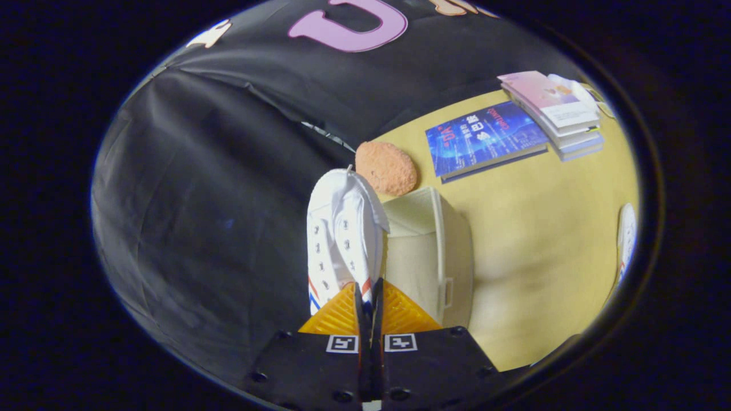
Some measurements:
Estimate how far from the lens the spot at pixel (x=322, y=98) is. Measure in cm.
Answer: About 56.3 cm
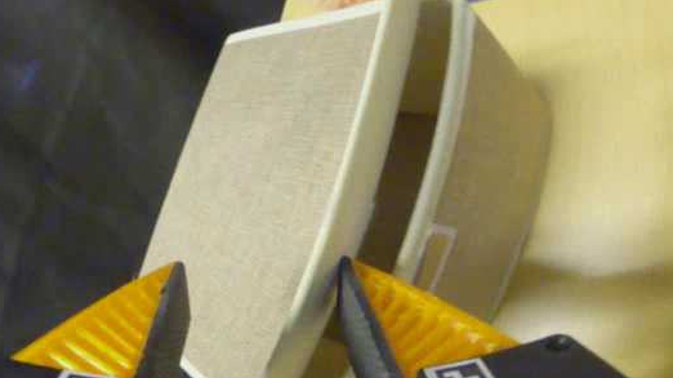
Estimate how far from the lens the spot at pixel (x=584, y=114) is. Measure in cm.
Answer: About 28.3 cm
